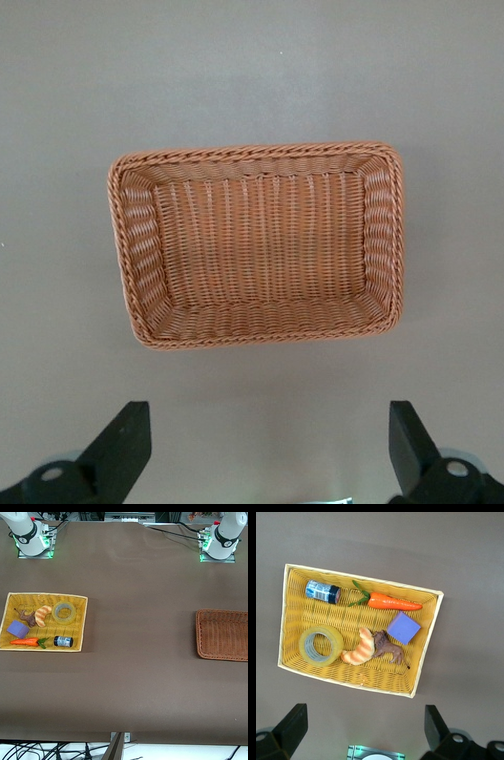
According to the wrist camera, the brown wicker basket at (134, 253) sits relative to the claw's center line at thirty-seven millimetres up.
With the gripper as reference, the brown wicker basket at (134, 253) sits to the left.
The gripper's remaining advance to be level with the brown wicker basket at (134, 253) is three hundred thirty-four millimetres.
